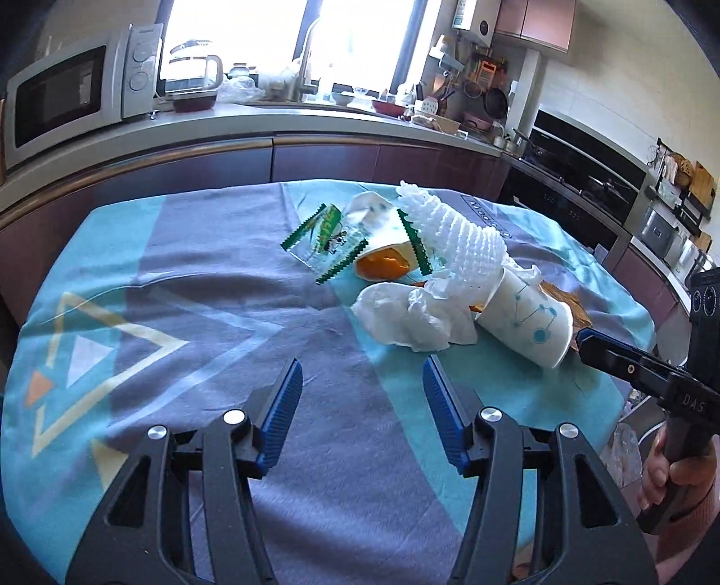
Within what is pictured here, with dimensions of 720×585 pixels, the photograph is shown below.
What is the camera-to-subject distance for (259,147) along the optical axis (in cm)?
50.0

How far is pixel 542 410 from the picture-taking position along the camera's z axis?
16.7cm

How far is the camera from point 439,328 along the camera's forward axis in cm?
17.8

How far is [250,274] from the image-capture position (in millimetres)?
206

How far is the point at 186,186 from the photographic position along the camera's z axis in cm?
43.3

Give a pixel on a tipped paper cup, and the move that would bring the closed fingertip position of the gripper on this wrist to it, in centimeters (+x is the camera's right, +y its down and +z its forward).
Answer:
(526, 322), offset (12.9, -1.1, 6.0)

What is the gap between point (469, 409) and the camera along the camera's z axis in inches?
3.19

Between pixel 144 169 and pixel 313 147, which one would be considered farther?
pixel 313 147

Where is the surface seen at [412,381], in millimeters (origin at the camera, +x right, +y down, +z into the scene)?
(32, 58, 172)

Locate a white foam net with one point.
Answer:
(455, 229)

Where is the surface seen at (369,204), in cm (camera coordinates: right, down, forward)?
(0.7, -8.4, 25.7)

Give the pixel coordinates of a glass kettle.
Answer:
[194,76]

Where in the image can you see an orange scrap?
[383, 266]

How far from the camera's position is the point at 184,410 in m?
0.117

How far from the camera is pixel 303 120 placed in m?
0.524

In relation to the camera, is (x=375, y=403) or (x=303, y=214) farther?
(x=303, y=214)

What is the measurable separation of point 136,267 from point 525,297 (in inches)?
12.94

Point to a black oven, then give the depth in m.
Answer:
(585, 166), 1.228 m

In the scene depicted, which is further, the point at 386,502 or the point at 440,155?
the point at 440,155

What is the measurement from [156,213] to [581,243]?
172.9cm

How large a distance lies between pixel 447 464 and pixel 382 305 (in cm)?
10.5

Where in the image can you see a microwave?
(67,99)

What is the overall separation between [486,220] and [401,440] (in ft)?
1.376
